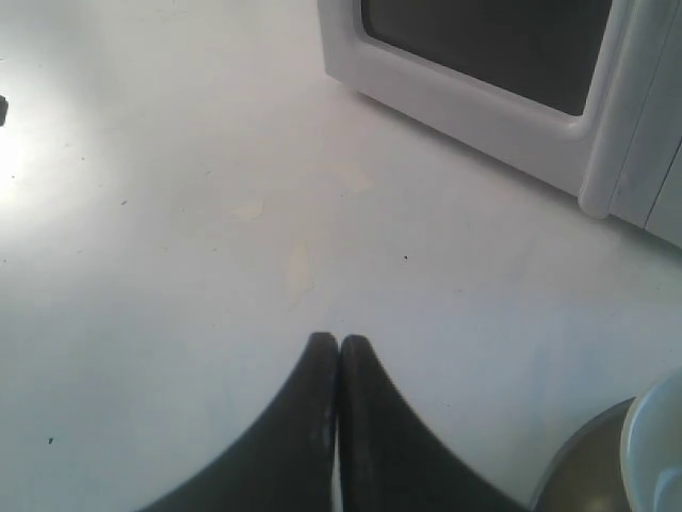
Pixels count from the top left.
pixel (596,475) vs pixel (86,80) farther	pixel (86,80)
range to pixel (628,434) (centimeters)	23.3
distance pixel (75,490) to pixel (86,80) (centimeters)	55.2
viewer distance to pixel (75,490) (centimeters)	28.9
pixel (416,392) or pixel (491,179) farther away	pixel (491,179)
pixel (66,252) depth (from camera) (centimeters)	43.6
pixel (628,434) to pixel (491,179) straight line (centimeters)	25.4
